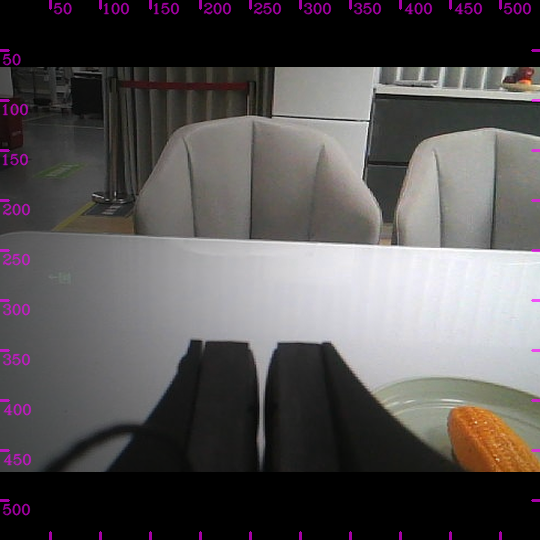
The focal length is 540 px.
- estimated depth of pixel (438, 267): 80cm
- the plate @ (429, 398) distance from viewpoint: 45cm
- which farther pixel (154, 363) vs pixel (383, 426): pixel (154, 363)
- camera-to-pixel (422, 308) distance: 66cm
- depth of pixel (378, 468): 7cm
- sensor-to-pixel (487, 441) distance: 36cm
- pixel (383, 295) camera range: 69cm
